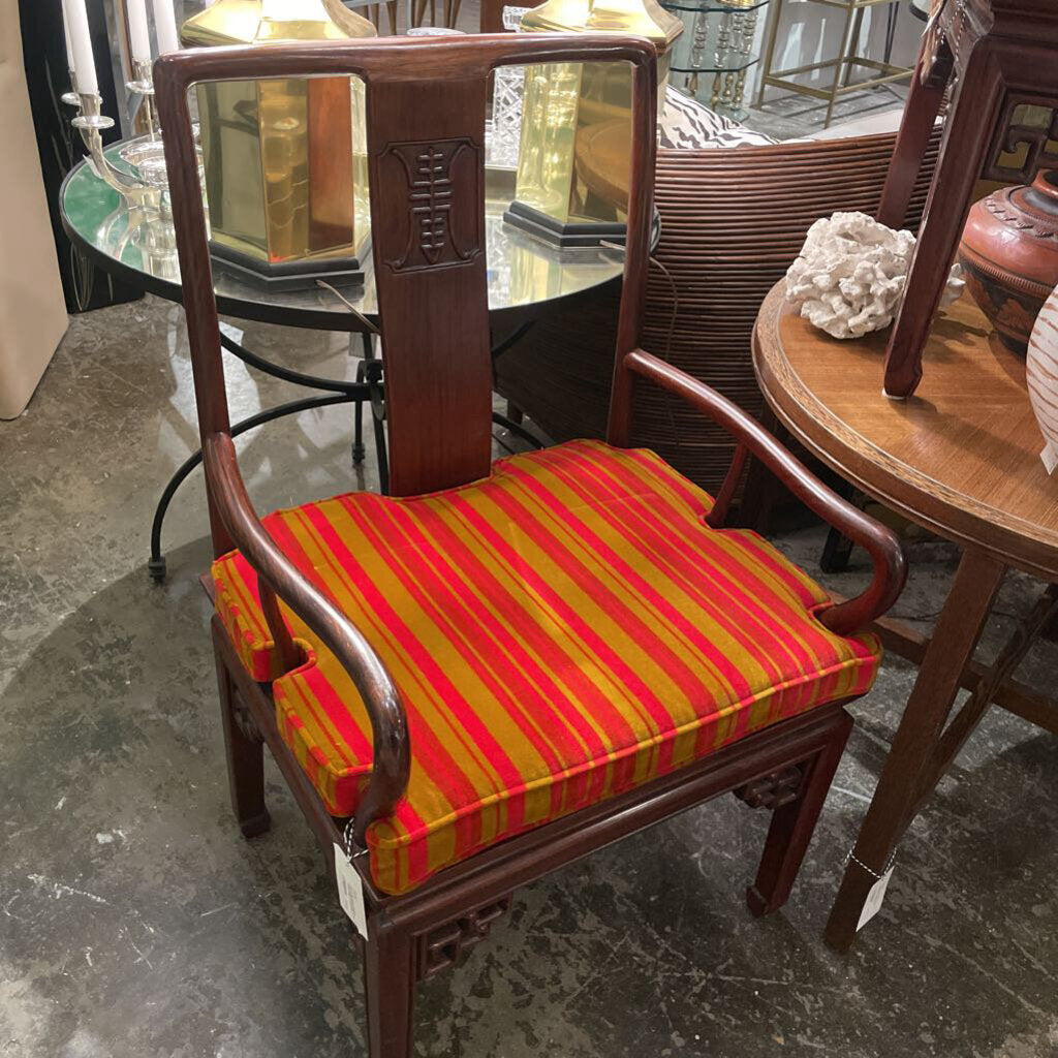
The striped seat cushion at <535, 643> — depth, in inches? 63.6 inches
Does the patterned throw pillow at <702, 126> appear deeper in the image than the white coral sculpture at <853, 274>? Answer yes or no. yes
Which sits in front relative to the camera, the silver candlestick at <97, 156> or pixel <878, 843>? pixel <878, 843>
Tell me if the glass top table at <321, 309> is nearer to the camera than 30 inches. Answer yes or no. no
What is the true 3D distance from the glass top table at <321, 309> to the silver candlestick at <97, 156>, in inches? 19.6 inches
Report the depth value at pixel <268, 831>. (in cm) 197.6 centimeters
